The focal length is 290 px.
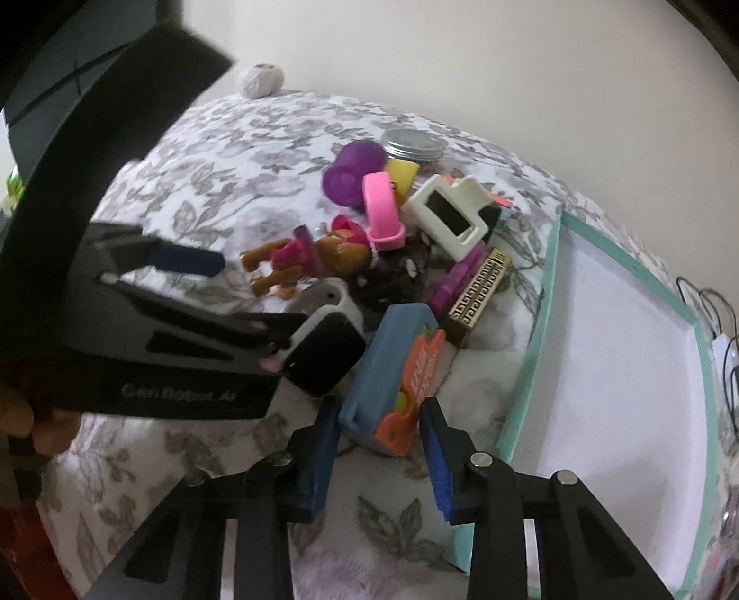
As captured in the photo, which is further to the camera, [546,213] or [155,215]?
[546,213]

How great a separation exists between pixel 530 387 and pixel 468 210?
0.114 metres

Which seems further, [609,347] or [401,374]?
[609,347]

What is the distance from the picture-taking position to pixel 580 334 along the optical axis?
17.1 centimetres

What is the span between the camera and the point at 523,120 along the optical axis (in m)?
0.363

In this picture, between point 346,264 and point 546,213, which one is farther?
point 546,213

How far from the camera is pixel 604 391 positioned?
14.3 centimetres

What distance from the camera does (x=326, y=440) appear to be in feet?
0.287

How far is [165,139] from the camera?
388 millimetres

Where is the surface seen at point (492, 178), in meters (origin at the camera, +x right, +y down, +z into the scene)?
(0.144, -0.148, 0.305)

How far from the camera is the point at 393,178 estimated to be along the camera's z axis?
0.197 m

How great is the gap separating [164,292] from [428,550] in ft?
0.728

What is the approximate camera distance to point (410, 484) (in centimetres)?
11.3

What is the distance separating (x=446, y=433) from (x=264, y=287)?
0.106m

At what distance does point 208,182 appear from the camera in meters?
0.266

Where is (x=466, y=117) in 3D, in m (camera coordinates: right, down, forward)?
(0.167, -0.329, 0.426)

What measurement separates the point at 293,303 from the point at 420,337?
62 mm

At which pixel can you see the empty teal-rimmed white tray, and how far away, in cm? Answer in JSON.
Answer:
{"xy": [609, 354], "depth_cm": 16.1}
